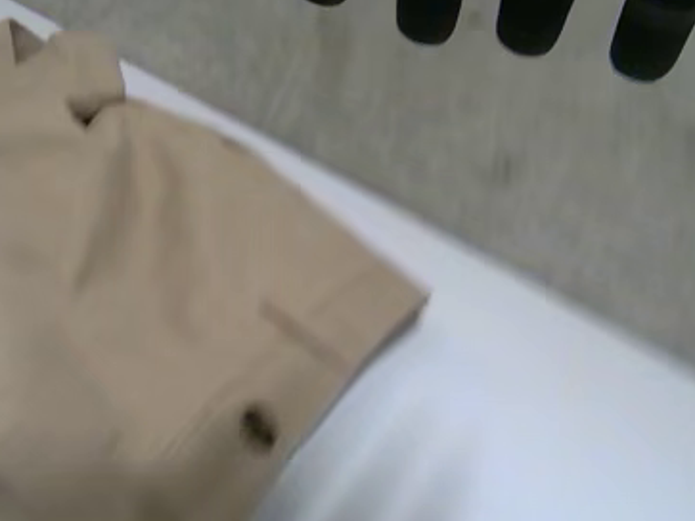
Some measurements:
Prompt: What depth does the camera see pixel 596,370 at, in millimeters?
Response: 546 millimeters

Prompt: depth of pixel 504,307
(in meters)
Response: 0.584 meters

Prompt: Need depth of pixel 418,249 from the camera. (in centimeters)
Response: 61.8 centimeters

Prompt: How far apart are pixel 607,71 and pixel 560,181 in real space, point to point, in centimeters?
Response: 8.9 centimeters

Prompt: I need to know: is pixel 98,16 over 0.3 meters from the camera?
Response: yes

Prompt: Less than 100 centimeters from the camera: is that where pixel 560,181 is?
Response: yes

